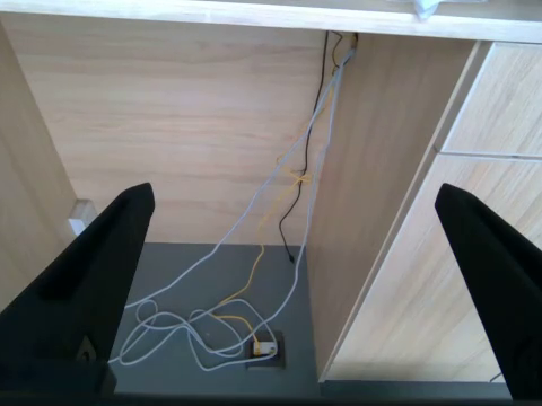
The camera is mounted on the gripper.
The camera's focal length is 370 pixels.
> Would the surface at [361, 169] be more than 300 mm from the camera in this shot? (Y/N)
Y
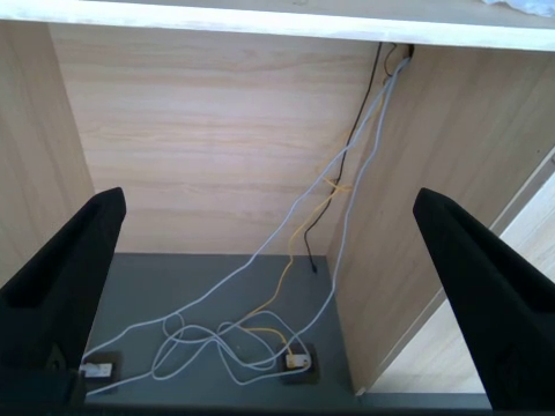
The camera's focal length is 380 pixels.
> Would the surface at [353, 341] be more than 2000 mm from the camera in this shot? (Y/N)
N
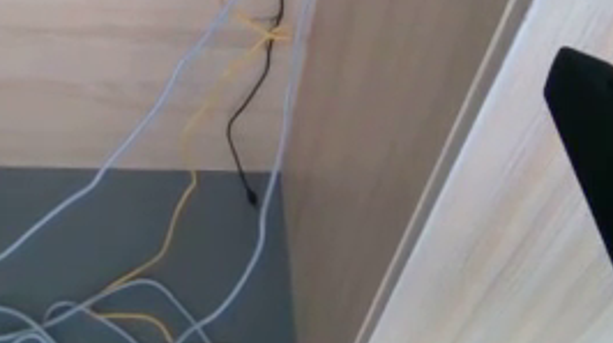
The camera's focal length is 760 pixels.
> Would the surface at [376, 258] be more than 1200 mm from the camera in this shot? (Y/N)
N
